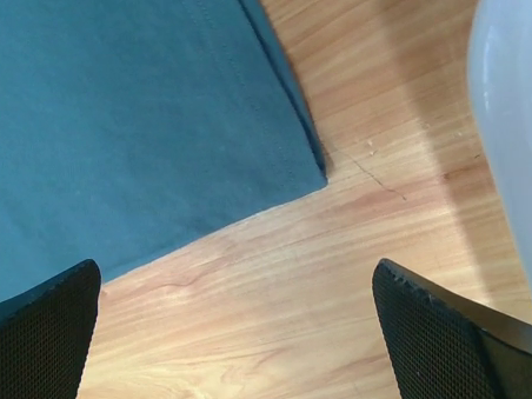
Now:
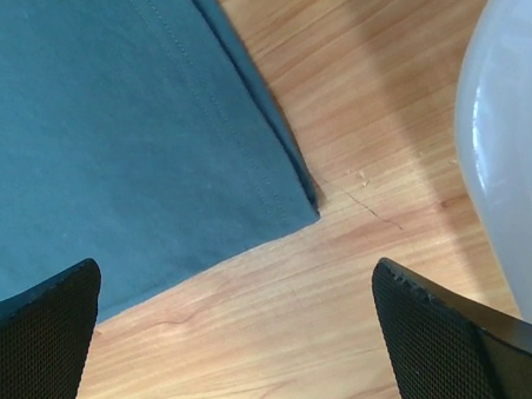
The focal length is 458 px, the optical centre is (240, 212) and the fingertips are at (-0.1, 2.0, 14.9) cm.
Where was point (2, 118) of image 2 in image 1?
[25, 73]
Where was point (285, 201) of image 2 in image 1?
[294, 165]
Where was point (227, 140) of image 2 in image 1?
[243, 104]
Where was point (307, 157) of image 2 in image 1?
[319, 124]
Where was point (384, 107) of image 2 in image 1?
[395, 78]
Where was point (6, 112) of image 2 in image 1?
[29, 67]
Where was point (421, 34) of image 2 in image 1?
[435, 8]
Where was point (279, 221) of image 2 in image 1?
[287, 186]
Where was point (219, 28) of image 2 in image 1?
out of view
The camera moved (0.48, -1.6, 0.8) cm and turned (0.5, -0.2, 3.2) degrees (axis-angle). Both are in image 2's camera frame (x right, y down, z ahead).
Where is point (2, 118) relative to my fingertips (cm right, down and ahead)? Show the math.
Match in image 1: (25, 73)
Lens distortion: small
Without the rotation = (25, 73) rotated by (-0.5, 0.2, -3.2) degrees = (20, 90)
Parallax in y = 90 - 118 = -28 px
Pixels from centre = 90 - 212 = -122 px
Depth = (focal length × move down - pixels from centre × move ahead) / parallax = (458 × (-1.6) - (-122) × 0.8) / (-28) = (-732.8 - (-97.6)) / (-28) = -635.2 / (-28) = 22.7 cm
Right of the camera = (x - centre x) × depth / focal length = (2 - 240) × 22.7 / 458 = -11.8 cm
Down from the camera = (y - centre y) × depth / focal length = (118 - 212) × 22.7 / 458 = -4.7 cm
Offset = (right, down, depth) - fingertips = (-11.8, -4.7, 22.7) - (-0.1, 2.0, 14.9) = (-11.7, -6.7, 7.8) cm
If I closed now, would that point be between the fingertips? no
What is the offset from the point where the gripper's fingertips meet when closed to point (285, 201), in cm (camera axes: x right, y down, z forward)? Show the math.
Match in image 1: (294, 165)
Lens distortion: small
Without the rotation = (294, 165) rotated by (-0.5, 0.2, -3.2) degrees = (293, 166)
Parallax in y = 166 - 201 = -35 px
Pixels from centre = 166 - 212 = -46 px
Depth = (focal length × move down - pixels from centre × move ahead) / parallax = (458 × (-1.6) - (-46) × 0.8) / (-35) = (-732.8 - (-36.8)) / (-35) = -696 / (-35) = 19.9 cm
Right of the camera = (x - centre x) × depth / focal length = (285 - 240) × 19.9 / 458 = 2.0 cm
Down from the camera = (y - centre y) × depth / focal length = (201 - 212) × 19.9 / 458 = -0.5 cm
Offset = (right, down, depth) - fingertips = (2.0, -0.5, 19.9) - (-0.1, 2.0, 14.9) = (2.1, -2.5, 5.0) cm
If I closed now, would that point be between the fingertips? no
